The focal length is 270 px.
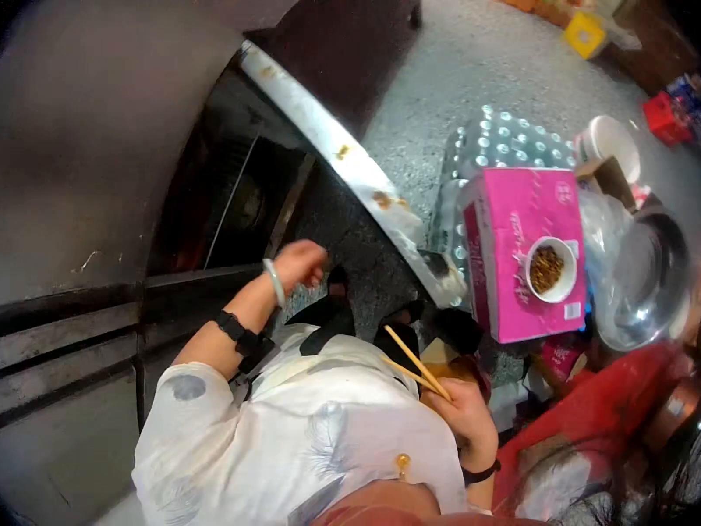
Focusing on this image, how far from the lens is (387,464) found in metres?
0.188

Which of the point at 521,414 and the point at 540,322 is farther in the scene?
the point at 521,414

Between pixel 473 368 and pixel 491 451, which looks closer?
pixel 491 451

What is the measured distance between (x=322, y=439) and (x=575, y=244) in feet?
1.881

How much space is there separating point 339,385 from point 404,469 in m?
0.107

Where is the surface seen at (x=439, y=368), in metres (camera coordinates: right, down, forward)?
(0.330, 0.385, 0.904)

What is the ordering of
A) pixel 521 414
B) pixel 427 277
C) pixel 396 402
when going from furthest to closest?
pixel 521 414
pixel 427 277
pixel 396 402

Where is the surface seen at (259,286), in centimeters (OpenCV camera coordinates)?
(-12.8, 3.2, 36.6)

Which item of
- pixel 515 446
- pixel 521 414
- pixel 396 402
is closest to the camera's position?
pixel 396 402

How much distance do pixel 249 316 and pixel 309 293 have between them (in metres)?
0.884

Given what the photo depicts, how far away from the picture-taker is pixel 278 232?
1.096 metres

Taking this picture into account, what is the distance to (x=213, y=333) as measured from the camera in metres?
0.309

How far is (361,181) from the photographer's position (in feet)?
1.137

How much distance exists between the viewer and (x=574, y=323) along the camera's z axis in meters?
0.434

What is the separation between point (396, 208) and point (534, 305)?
1.180ft

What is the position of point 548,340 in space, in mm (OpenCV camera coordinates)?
(918, 345, 962)

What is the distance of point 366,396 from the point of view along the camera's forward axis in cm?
24.8

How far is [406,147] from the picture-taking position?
112.6 cm

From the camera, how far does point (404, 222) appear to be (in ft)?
1.125

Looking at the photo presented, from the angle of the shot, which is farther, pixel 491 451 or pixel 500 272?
pixel 500 272

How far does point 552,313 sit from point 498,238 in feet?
0.669

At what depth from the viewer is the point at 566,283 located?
1.259ft

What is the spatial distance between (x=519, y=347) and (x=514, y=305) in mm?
851
